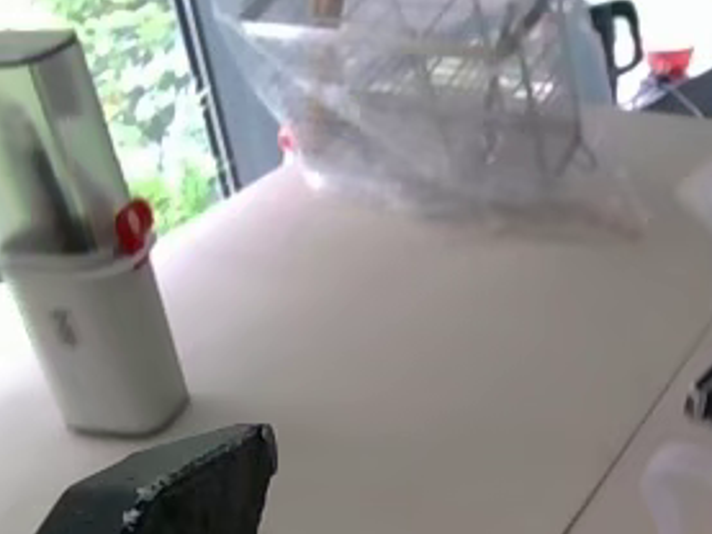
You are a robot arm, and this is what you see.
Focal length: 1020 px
Q: What's the z-distance of the surface at <302, 91> from the camera?
A: 26.0in.
Q: Estimate the distance between the camera and the surface at <37, 191>.
A: 18.5in.
Q: The surface at <345, 204> is further than the surface at <140, 278> by how much?
A: 8.8in.
Q: What's the range from the camera to the surface at <152, 417>?
A: 20.3in.
Q: Estimate the camera's range to the surface at <91, 525>.
A: 2.9in.
Q: What depth does the camera see the surface at <471, 62> at?
A: 23.5in.
